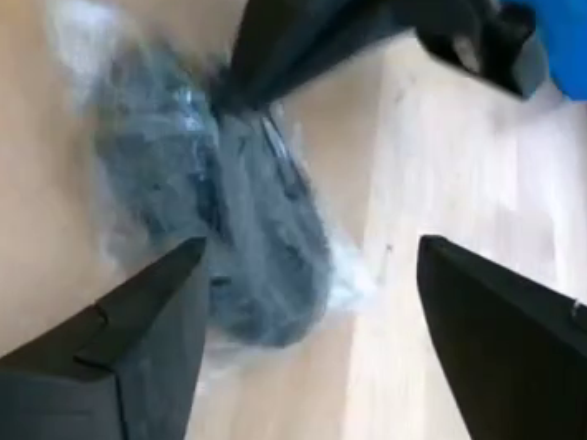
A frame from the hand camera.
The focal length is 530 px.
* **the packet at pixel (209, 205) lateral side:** left
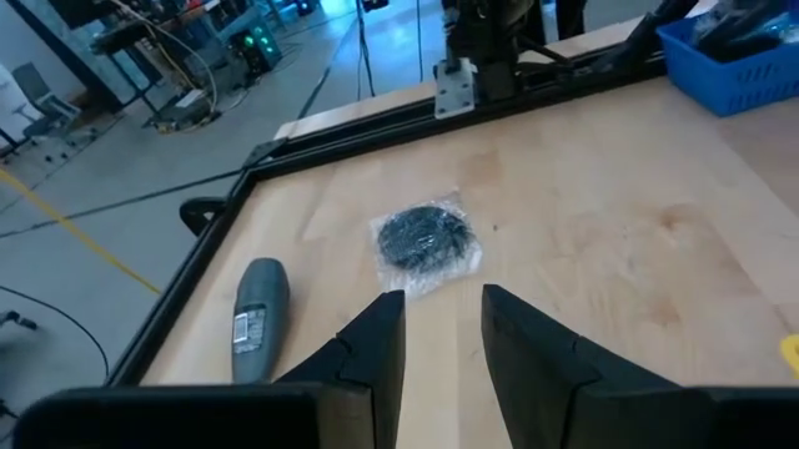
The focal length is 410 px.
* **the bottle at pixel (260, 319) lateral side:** left
